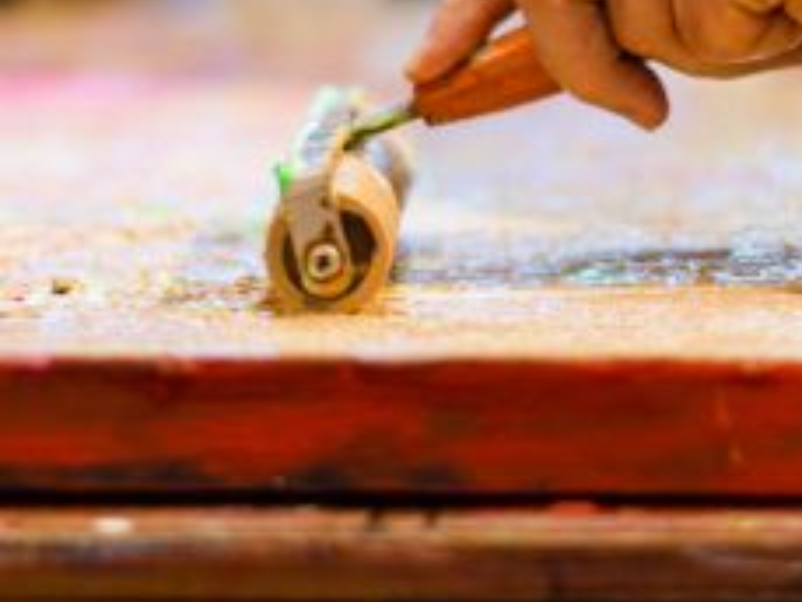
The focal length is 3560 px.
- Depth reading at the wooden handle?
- Around 884 millimeters
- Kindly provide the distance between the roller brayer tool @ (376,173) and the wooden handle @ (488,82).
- Around 52 millimeters
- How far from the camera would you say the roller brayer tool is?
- Around 845 millimeters
